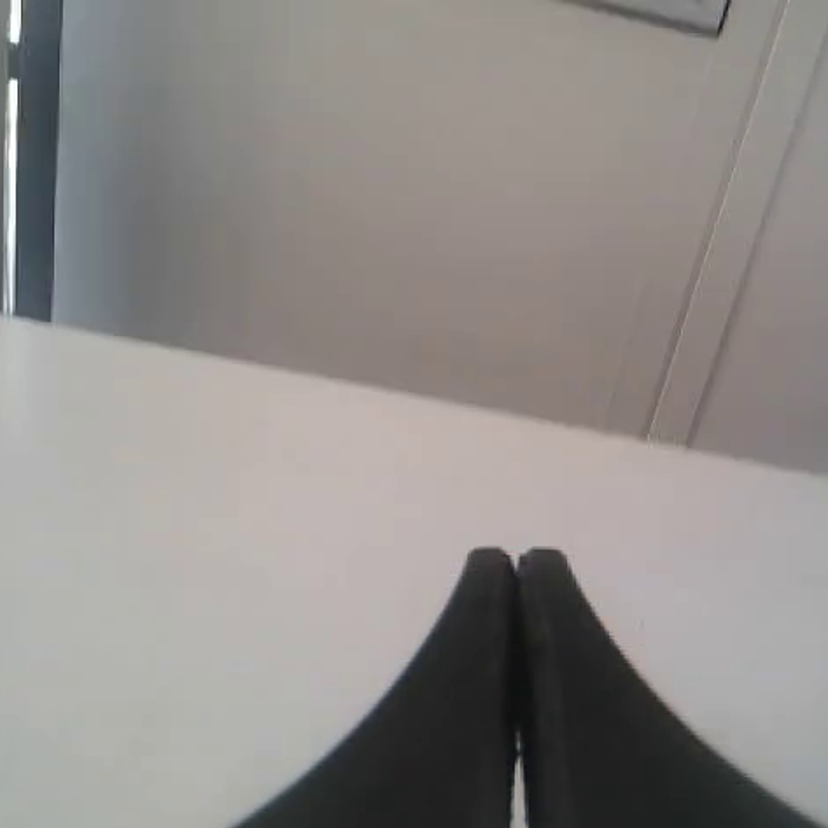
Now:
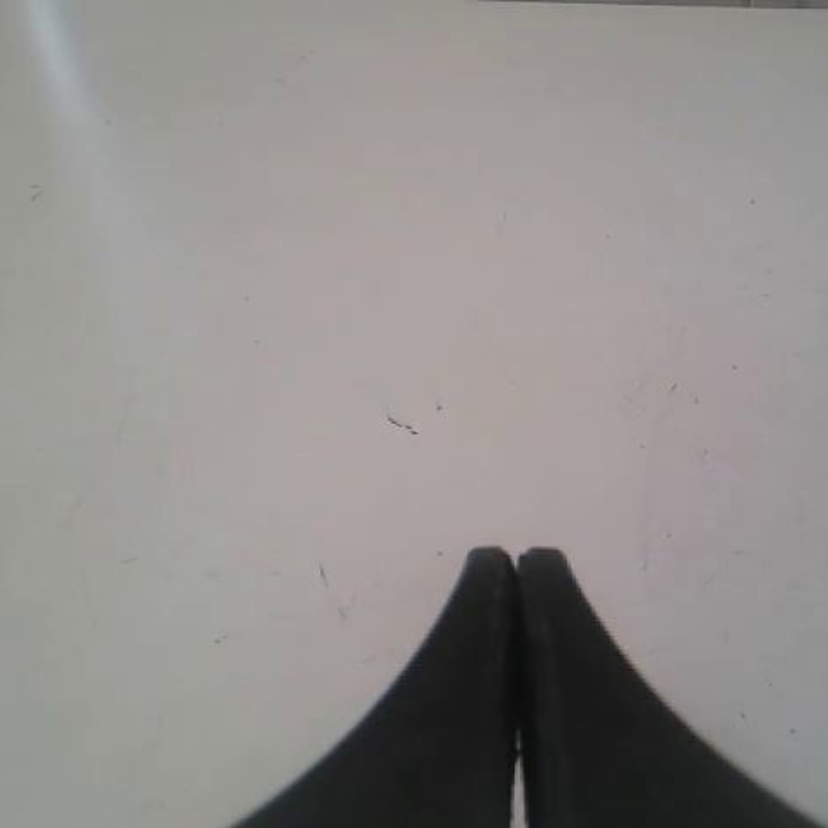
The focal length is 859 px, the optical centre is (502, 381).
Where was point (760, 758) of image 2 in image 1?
out of view
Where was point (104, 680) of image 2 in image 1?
out of view
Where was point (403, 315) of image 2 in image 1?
[302, 710]
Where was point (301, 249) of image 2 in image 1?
[217, 621]
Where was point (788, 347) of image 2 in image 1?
hidden
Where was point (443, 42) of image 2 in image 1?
[385, 432]
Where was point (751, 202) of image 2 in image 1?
[638, 635]
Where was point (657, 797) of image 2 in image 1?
on the gripper
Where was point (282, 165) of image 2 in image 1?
[216, 529]
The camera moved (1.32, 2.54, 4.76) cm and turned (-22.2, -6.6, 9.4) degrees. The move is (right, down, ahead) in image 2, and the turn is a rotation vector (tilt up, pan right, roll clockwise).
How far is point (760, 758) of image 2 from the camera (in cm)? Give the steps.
Same point in image 1: out of view, so can't triangulate
Estimated depth ≈ 22.8 cm
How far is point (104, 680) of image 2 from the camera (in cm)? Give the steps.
Same point in image 1: out of view, so can't triangulate
Estimated depth ≈ 24.1 cm
